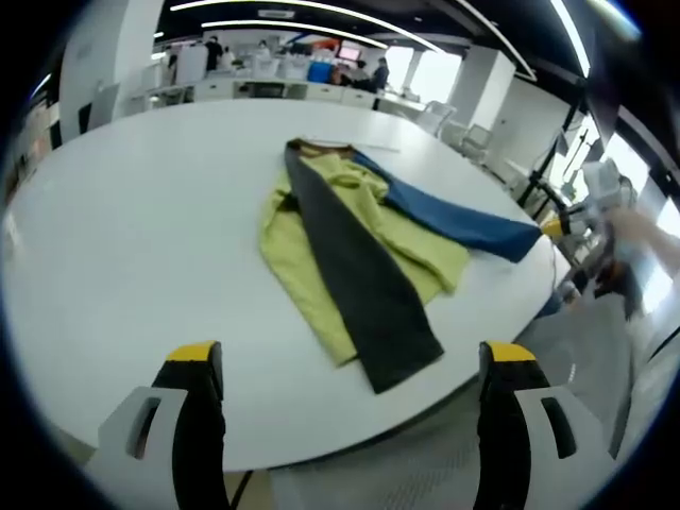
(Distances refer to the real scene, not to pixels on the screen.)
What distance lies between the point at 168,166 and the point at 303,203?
0.32 m

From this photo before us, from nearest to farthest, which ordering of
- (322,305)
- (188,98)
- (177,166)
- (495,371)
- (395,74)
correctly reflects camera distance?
(495,371) < (322,305) < (177,166) < (188,98) < (395,74)

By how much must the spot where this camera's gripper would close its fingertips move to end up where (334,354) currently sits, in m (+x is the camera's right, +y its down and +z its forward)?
(-0.010, 0.042, 0.058)

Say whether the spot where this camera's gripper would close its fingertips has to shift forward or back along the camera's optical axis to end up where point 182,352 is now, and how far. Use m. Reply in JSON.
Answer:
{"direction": "back", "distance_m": 0.045}

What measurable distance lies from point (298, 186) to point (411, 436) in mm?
345

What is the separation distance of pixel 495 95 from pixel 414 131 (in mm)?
3846

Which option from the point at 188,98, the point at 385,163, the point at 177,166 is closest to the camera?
the point at 177,166

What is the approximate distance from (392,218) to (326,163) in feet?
0.58

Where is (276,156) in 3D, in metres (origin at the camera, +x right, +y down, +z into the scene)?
(-0.148, -0.189, 0.418)

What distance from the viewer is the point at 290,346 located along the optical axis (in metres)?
0.18

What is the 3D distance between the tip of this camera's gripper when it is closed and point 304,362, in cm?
7.5

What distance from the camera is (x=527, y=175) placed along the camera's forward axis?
166.1 centimetres

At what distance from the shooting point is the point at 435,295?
261mm

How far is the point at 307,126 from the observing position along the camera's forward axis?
603 millimetres

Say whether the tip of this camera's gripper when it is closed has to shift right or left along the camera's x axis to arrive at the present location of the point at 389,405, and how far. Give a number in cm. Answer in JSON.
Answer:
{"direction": "right", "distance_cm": 3.7}

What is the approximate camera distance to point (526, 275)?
355 mm

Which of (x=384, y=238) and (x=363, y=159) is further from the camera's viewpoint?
(x=363, y=159)

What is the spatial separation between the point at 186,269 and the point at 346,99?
2517 mm

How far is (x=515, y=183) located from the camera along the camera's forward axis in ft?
5.75

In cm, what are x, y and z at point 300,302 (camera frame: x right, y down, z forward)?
(-4.7, 5.1, 21.0)

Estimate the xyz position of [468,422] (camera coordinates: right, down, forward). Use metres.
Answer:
(0.128, 0.186, 0.162)

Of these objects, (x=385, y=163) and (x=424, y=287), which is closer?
(x=424, y=287)

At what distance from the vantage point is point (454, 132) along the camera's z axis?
3.01 metres

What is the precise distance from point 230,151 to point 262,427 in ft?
1.57

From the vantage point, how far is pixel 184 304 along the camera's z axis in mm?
171

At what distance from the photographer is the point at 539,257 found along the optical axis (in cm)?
43.5

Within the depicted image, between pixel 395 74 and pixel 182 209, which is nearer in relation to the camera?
pixel 182 209
